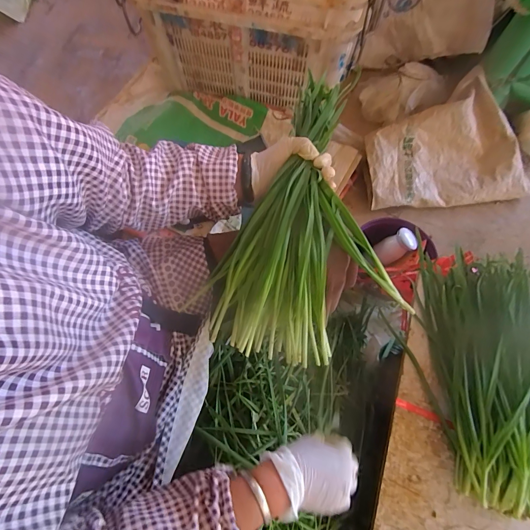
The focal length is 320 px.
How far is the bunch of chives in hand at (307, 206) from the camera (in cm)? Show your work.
Edges: (310, 74), (310, 361)
True span ≈ 41.0 cm
Span in the image = 361 - 74 = 287 px
Distance from the camera = focal length · true span / span in the image = 320 · 41.0 / 287 = 45.7 cm
